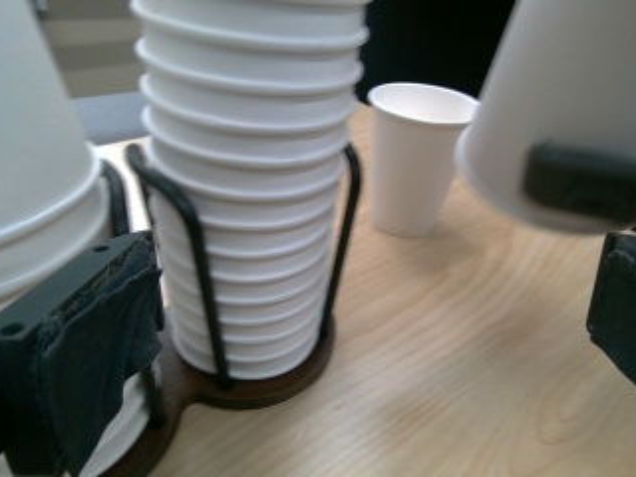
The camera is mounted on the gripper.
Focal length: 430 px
range to the held cup at pixel (605,90) = 137 mm
the spot at (102,84) depth (from camera) = 1477 mm
the spot at (185,112) observed depth = 151 mm
closer to camera (the spot at (311,309) vs the spot at (165,187)) = the spot at (165,187)
camera proximity the spot at (485,412) vs the spot at (311,140) = the spot at (311,140)
range the spot at (485,412) to the held cup at pixel (605,90) = 178 mm
the spot at (311,140) / the spot at (311,309) distance = 97 mm
measured depth of the spot at (209,78) = 141 mm
